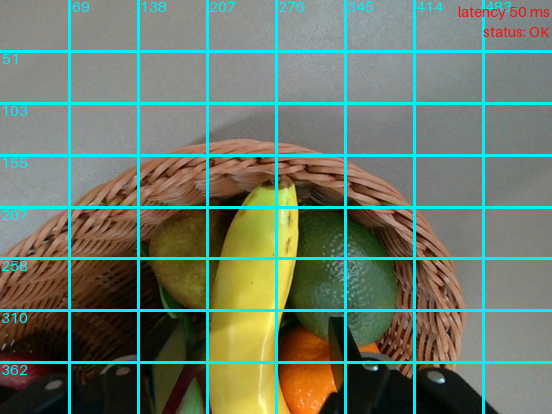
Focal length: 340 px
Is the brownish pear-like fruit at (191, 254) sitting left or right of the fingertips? Left.
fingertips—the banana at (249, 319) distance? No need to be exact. Approximately 12 millimeters.
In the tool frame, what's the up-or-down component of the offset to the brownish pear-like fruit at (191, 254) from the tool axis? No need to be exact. Up: 31 millimeters.
